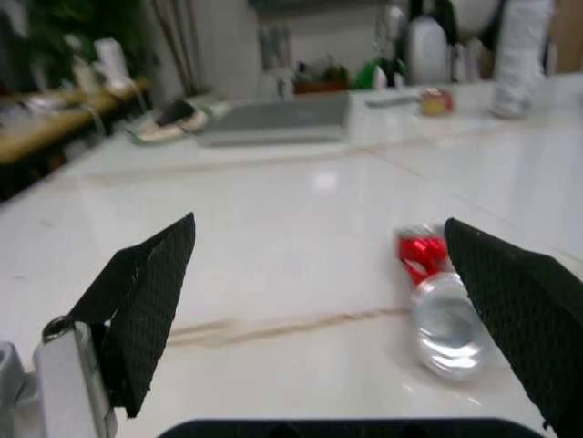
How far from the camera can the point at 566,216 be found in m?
0.314

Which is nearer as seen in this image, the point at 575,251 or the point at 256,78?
the point at 575,251

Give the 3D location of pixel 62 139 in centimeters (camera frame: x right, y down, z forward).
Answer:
(-87.1, -23.8, 112.4)

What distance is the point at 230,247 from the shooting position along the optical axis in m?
0.363

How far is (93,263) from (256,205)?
0.221m

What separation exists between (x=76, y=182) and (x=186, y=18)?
2134 mm

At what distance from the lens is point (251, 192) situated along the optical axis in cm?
45.3

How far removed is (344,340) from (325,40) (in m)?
2.290

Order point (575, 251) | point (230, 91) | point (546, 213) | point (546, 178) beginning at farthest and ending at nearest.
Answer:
point (230, 91), point (546, 178), point (546, 213), point (575, 251)

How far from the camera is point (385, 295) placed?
0.276 meters

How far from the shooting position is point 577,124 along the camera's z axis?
456 mm

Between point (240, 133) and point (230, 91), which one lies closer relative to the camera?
point (240, 133)

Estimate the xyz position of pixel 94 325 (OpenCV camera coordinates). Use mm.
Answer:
(-46, 18, 69)

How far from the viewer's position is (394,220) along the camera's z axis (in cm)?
35.3

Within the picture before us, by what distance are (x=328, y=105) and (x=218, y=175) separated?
278 millimetres

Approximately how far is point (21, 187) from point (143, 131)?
60.9 cm

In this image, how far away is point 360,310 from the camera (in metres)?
0.269

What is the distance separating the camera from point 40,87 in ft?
7.681

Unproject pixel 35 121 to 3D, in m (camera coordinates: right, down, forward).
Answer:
(-0.980, -0.289, 1.127)

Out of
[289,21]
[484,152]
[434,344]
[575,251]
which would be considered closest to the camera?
[434,344]

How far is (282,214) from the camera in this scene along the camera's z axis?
397mm

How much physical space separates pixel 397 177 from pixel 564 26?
1.835 m

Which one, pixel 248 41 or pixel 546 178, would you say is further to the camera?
pixel 248 41
